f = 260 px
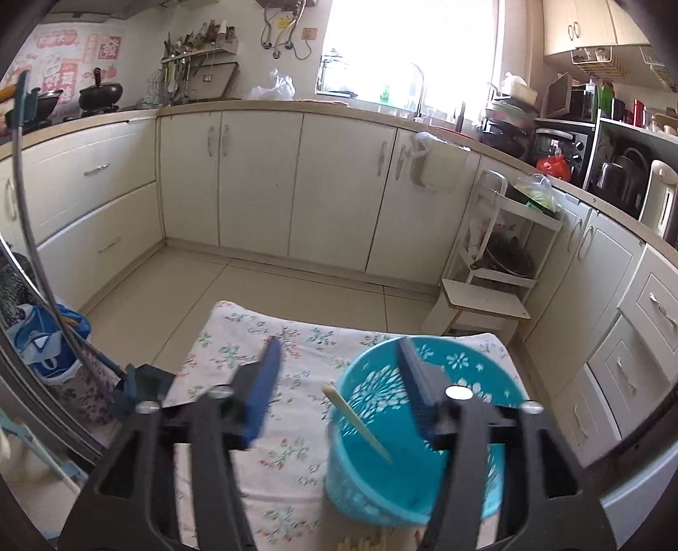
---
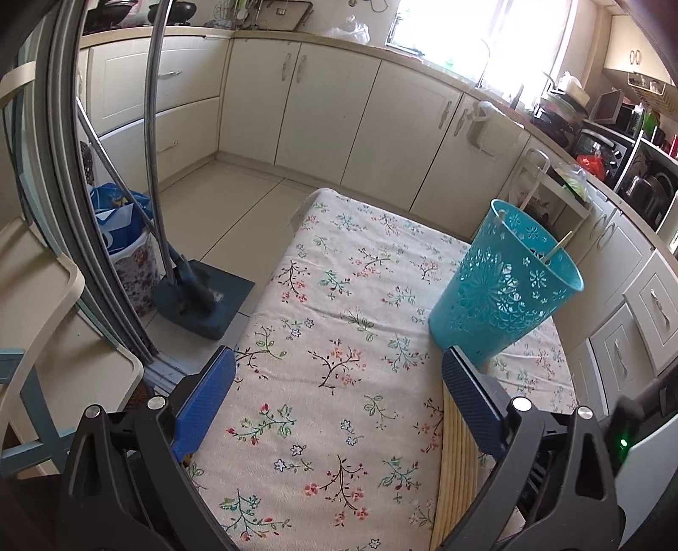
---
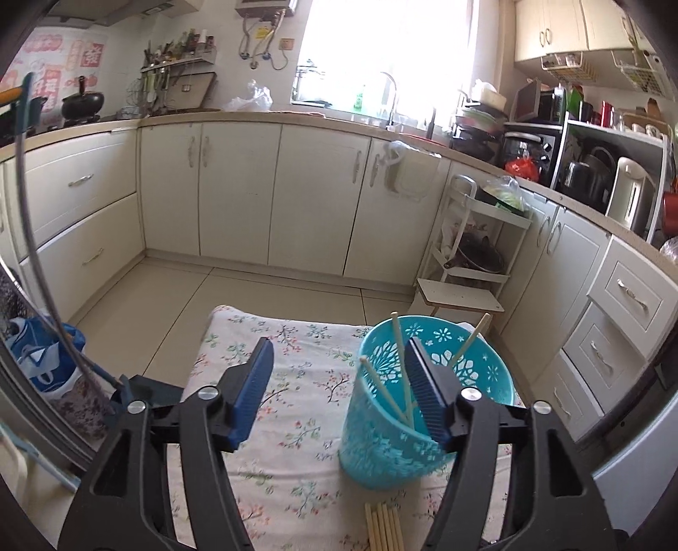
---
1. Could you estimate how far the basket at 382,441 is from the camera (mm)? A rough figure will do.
152
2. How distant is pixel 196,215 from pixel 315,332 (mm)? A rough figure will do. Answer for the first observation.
1109
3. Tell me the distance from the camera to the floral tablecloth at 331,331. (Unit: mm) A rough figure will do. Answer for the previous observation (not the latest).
259
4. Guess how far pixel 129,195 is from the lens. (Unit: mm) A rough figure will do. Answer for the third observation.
948
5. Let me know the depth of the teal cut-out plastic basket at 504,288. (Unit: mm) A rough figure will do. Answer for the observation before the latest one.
196
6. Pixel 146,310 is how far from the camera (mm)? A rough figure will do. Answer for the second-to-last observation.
611
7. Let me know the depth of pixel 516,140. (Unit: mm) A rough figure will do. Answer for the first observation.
1074
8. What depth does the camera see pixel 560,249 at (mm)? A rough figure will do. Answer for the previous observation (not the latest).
225
